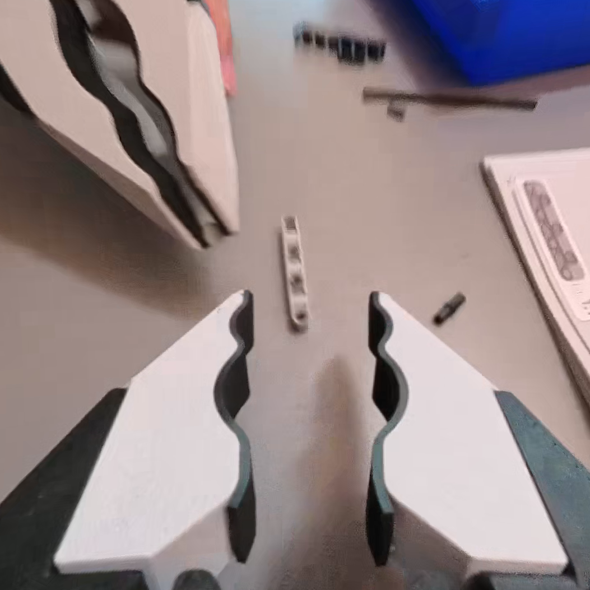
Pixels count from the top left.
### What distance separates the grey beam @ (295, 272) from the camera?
20 centimeters.

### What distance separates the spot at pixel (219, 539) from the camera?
7 centimeters.

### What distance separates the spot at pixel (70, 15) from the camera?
15 centimeters.

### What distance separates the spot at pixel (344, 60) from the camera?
27 centimeters.

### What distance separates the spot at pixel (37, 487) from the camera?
7 centimeters.

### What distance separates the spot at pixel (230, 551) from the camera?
7 centimeters.

